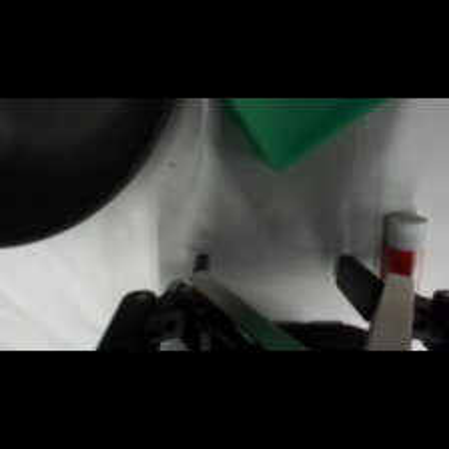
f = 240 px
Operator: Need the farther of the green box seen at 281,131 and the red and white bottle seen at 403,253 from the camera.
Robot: red and white bottle
